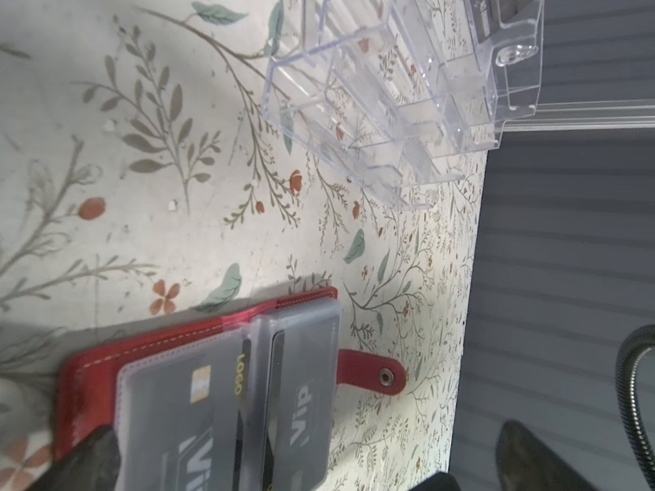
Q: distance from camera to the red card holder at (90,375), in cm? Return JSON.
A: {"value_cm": 10.3}
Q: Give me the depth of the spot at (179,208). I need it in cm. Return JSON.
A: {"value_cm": 13.0}
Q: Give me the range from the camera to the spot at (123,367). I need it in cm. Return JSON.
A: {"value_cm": 10.7}
